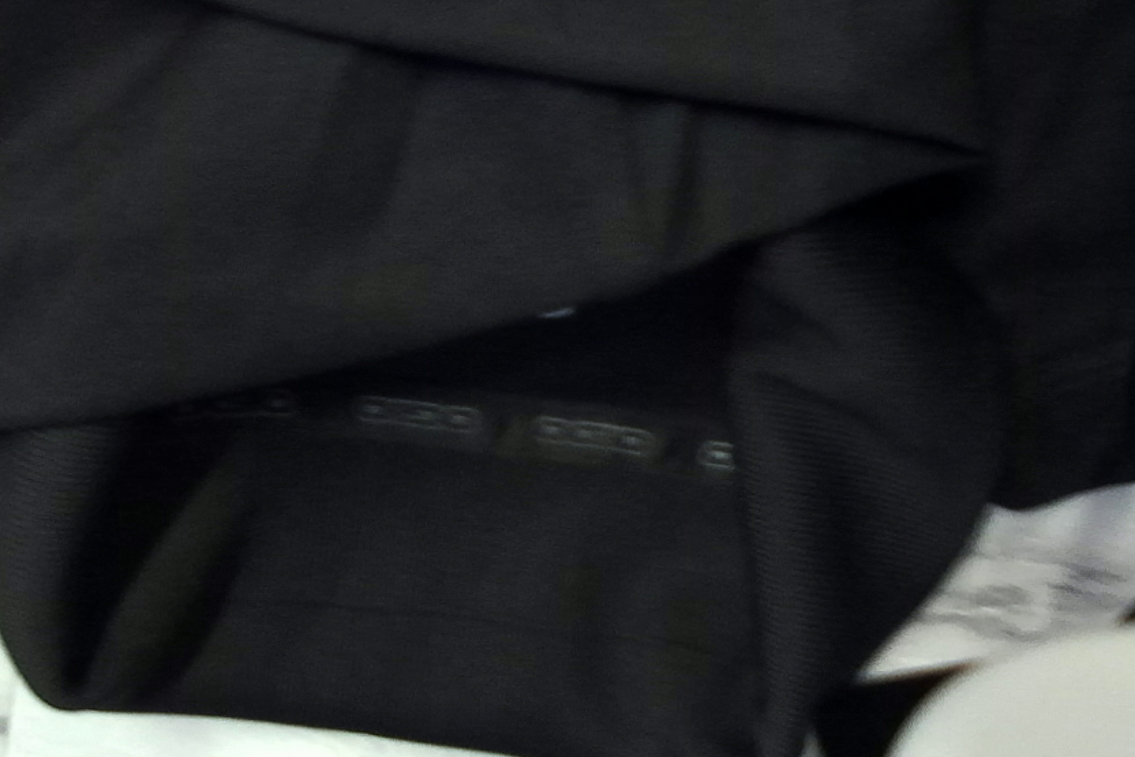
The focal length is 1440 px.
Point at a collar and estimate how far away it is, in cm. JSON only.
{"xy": [427, 573], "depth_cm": 26.0}
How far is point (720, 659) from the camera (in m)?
0.26
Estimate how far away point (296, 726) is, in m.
0.26
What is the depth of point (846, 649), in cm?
25.5
